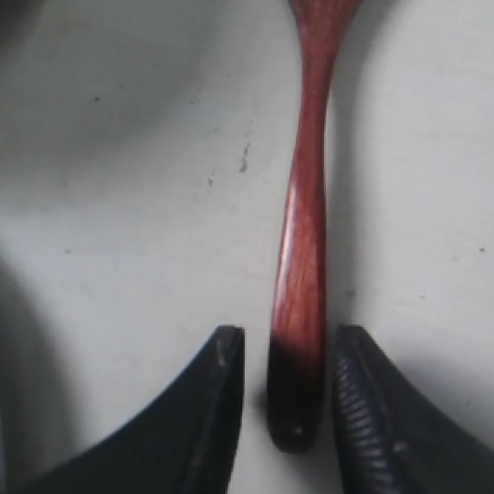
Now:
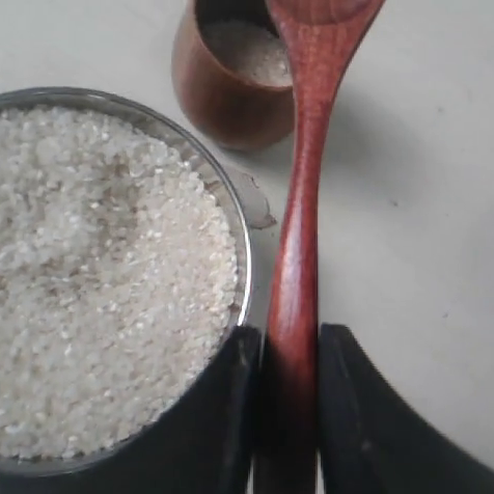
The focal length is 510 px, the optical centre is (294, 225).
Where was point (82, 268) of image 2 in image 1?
out of view
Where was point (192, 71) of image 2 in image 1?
out of view
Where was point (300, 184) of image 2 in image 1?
moved
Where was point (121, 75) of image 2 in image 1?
out of view
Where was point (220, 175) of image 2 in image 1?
out of view
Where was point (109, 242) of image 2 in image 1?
out of view
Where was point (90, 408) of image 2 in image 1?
out of view
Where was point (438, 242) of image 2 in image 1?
out of view
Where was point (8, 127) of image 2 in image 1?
out of view
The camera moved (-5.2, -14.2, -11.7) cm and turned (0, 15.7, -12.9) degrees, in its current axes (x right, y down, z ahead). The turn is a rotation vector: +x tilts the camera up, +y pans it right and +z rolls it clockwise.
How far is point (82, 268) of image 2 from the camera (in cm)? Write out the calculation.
Match in image 1: out of view, so can't triangulate
Depth by eye ≈ 20.3 cm
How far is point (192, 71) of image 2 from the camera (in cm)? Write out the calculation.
Match in image 1: out of view, so can't triangulate
Depth by eye ≈ 22.3 cm
